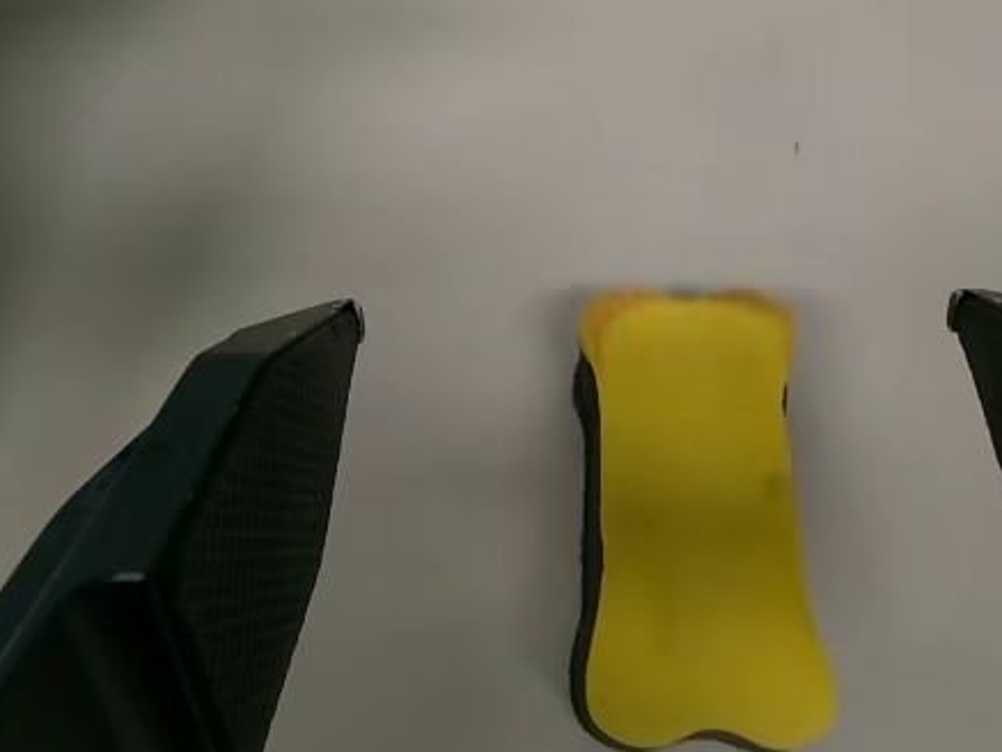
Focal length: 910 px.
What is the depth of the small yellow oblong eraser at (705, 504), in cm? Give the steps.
Physical size ≈ 7.2 cm
Edges: (702, 736), (708, 293)
Size in the image = √((708 - 702)² + (736 - 293)²) = 443 px
Depth = focal length · physical size / size in the image = 910 · 7.2 / 443 = 14.8 cm
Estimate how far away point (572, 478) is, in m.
0.169
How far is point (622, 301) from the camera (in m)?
0.163
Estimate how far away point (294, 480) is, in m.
0.082
